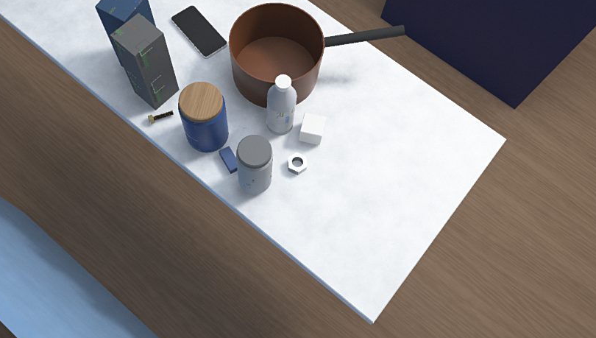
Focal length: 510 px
Is the camera more than 60 inches away from the bottle at pixel [281, 106]? Yes or no? Answer: no
Is the jar at pixel [204, 116] or is point [185, 21] the farther one from the camera? Answer: Point [185, 21] is deeper.
Quick sanity check: point [388, 32] more than 87 inches out from the camera? Yes or no? Answer: no
What's the camera's distance to point [215, 107]? Answer: About 37.1 inches from the camera.
Kindly provide the distance between the bottle at pixel [281, 106] and the jar at pixel [204, 116]. Answer: The distance is about 6.0 inches.
Tell me the distance from the camera to the block at pixel [229, 159]. Answer: The block at pixel [229, 159] sits about 41.2 inches away.
